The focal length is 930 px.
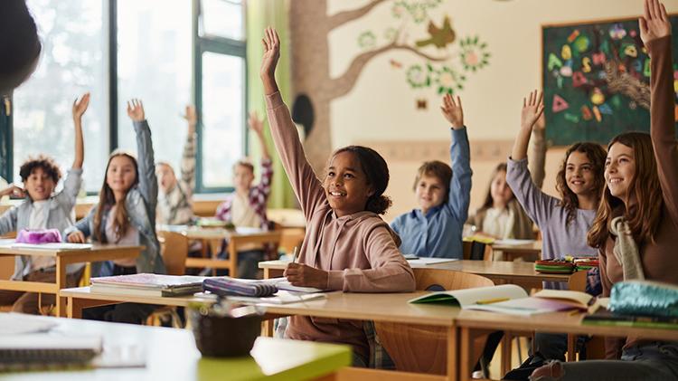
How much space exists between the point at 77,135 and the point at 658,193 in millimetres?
3190

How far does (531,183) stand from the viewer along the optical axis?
394 cm

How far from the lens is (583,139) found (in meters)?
7.25

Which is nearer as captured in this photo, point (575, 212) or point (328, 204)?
point (328, 204)

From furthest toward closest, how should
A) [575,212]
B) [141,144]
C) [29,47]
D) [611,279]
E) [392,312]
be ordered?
[141,144]
[575,212]
[611,279]
[392,312]
[29,47]

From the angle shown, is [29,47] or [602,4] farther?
[602,4]

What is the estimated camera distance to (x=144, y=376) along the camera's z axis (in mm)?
1348

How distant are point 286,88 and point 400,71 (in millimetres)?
1140

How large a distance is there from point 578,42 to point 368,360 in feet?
16.9

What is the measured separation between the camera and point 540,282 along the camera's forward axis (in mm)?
3408

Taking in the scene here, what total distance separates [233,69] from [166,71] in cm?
91

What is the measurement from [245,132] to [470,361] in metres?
6.66

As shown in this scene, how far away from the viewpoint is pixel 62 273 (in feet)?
12.9

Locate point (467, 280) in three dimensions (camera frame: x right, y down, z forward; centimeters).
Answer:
(37, 26, 269)

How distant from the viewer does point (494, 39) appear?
298 inches

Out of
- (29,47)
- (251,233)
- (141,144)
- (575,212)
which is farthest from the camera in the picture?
(251,233)

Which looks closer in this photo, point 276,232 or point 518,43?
point 276,232

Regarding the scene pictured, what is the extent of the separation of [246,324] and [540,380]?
0.98 meters

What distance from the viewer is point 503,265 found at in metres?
3.70

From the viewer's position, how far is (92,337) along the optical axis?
1.60 m

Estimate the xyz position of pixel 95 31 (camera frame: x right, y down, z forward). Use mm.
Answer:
(-1788, -1168, 6840)

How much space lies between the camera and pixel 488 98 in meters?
7.59

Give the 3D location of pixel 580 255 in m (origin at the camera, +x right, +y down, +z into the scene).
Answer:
(0.98, 0.26, 3.78)
